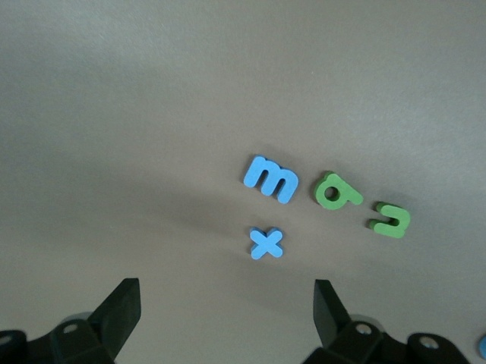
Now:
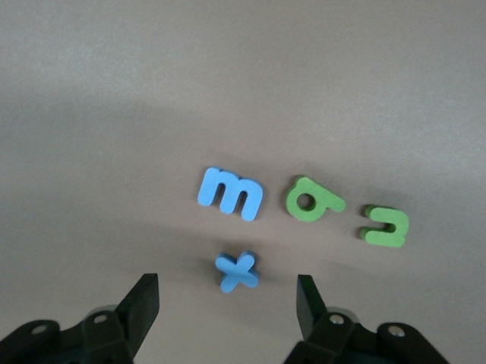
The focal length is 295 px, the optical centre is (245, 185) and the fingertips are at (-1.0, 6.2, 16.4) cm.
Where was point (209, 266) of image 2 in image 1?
[244, 236]
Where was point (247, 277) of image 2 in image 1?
[274, 248]
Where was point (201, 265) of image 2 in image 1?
[237, 235]
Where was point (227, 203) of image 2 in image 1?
[268, 187]
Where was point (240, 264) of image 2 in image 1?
[270, 237]
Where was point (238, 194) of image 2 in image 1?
[278, 181]
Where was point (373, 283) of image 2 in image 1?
[372, 265]
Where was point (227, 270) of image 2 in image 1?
[258, 241]
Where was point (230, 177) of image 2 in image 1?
[273, 166]
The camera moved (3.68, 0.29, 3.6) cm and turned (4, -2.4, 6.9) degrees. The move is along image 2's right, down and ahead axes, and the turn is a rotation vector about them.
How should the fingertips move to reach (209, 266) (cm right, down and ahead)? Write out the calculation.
Same point in image 1: (244, 236)
Lens distortion: small
Without the rotation = (244, 236) rotated by (-4, 2.4, -6.9) degrees = (264, 257)
Disparity in x = 264 - 209 = 55 px
Pixels from centre = 264 - 245 = 19 px
Depth = (focal length * move right - pixels from centre * move ahead) / disparity = (295 * 3.68 - 19 * 3.6) / 55 = (1085.6 - 68.4) / 55 = 1017.2 / 55 = 18.5 cm
Right of the camera = (x - centre x) * depth / focal length = (209 - 245) * 18.5 / 295 = -2.3 cm
Down from the camera = (y - centre y) * depth / focal length = (266 - 185) * 18.5 / 295 = 5.1 cm
From the fingertips = (right, down, depth) - fingertips = (-2.3, 5.1, 18.5) - (-1.0, 6.2, 16.4) = (-1.3, -1.1, 2.1) cm
Is that point where the fingertips would close? no
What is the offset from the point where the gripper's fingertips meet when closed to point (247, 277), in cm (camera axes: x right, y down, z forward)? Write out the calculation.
Same point in image 1: (274, 248)
Lens distortion: small
Without the rotation = (274, 248) rotated by (-4, 2.4, -6.9) degrees = (296, 265)
Disparity in x = 296 - 247 = 49 px
Pixels from centre = 296 - 245 = 51 px
Depth = (focal length * move right - pixels from centre * move ahead) / disparity = (295 * 3.68 - 51 * 3.6) / 49 = (1085.6 - 183.6) / 49 = 902 / 49 = 18.4 cm
Right of the camera = (x - centre x) * depth / focal length = (247 - 245) * 18.4 / 295 = 0.1 cm
Down from the camera = (y - centre y) * depth / focal length = (277 - 185) * 18.4 / 295 = 5.7 cm
From the fingertips = (right, down, depth) - fingertips = (0.1, 5.7, 18.4) - (-1.0, 6.2, 16.4) = (1.1, -0.5, 2.0) cm
Is that point where the fingertips would close? no
